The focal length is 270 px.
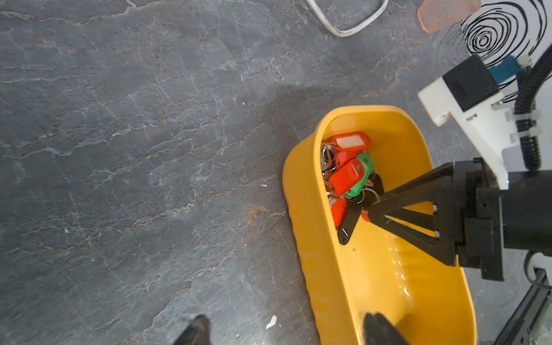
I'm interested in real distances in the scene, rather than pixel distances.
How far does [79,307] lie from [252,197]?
0.128 metres

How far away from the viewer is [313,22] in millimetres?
320

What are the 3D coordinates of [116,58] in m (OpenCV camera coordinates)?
(-0.112, -0.076, 0.195)

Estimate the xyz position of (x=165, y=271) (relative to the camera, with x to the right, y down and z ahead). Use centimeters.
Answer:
(-7.4, 6.3, 18.3)

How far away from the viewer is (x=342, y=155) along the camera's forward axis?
271mm

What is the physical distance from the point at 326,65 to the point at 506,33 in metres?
0.570

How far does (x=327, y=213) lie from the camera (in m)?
0.184

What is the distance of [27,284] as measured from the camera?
0.148 m

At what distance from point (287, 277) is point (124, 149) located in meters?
0.157

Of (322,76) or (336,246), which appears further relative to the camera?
(322,76)

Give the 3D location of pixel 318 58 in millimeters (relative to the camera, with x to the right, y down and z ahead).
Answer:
(51, -125, 313)

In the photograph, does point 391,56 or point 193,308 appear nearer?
point 193,308

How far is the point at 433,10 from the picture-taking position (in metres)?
0.464

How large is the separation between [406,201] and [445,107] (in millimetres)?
79

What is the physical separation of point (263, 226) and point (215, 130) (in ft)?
0.281

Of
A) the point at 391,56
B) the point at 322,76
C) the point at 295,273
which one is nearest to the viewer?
the point at 295,273

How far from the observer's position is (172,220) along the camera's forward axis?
0.630ft

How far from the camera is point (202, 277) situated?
7.65 inches

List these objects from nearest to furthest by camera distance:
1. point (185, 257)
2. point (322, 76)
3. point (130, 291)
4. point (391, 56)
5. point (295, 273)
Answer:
point (130, 291), point (185, 257), point (295, 273), point (322, 76), point (391, 56)

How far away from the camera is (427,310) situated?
284 mm

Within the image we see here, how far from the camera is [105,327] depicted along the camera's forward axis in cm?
16.0

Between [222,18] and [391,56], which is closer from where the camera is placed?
[222,18]

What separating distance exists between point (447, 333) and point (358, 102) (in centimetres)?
25.8
